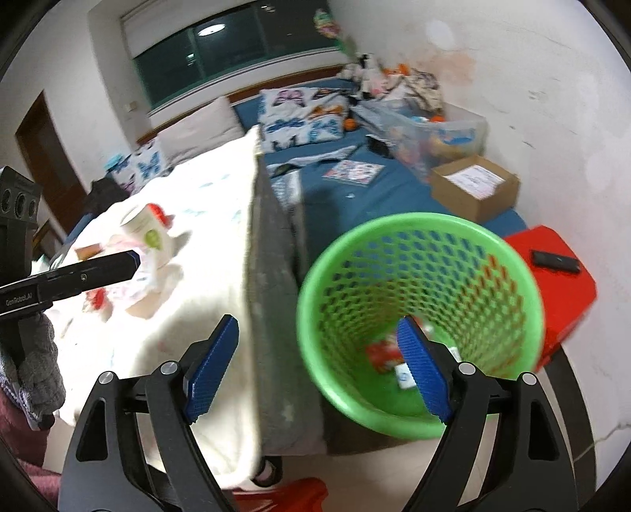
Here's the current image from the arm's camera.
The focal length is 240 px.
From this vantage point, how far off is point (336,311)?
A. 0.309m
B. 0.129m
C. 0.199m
A
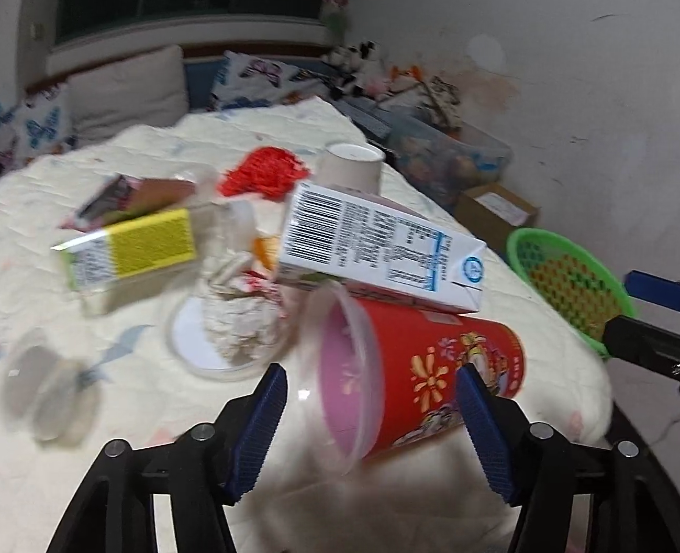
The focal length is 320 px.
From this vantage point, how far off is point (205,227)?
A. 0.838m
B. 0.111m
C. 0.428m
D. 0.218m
D
